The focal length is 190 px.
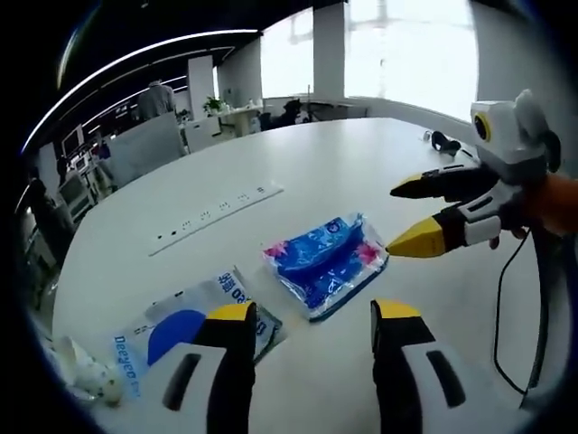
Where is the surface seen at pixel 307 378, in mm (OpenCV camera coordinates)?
(1, 140, 131)

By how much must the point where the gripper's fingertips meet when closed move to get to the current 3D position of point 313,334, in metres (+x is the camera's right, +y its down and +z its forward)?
(0.010, 0.060, 0.042)

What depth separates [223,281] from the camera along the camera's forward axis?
199 millimetres

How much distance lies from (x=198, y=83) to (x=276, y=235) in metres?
5.681

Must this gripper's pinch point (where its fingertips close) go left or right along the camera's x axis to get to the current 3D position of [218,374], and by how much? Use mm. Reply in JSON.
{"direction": "left", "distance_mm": 29}

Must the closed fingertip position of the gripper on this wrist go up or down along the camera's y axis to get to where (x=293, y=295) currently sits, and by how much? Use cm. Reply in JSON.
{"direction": "down", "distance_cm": 2.0}

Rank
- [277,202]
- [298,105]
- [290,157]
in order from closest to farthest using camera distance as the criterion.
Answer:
1. [277,202]
2. [290,157]
3. [298,105]

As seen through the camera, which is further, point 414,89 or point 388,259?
point 414,89

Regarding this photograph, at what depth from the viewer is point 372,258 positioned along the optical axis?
23.0cm

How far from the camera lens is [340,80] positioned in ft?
6.857

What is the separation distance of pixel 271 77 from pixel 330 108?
207.0 centimetres

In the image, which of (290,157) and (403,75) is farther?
(403,75)

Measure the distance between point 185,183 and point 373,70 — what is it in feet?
8.077

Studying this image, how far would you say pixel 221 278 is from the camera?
8.00 inches

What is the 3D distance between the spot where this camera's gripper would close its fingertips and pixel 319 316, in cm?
7.4

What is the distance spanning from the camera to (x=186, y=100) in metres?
3.717

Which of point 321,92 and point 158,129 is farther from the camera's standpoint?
point 321,92

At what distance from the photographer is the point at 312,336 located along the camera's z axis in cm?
16.5

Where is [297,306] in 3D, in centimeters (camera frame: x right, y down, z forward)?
(-1.0, 9.0, 19.4)

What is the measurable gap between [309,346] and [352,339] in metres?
0.043

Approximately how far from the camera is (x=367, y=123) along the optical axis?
1.072 meters

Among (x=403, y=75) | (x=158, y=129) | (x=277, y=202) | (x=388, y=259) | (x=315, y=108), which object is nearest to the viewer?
(x=388, y=259)

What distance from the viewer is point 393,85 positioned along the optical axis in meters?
1.646

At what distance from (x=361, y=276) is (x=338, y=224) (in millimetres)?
90

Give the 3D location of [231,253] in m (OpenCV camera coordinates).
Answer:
(-0.107, 0.043, 0.255)

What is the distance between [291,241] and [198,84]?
571.5 cm

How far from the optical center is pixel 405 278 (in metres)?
0.212
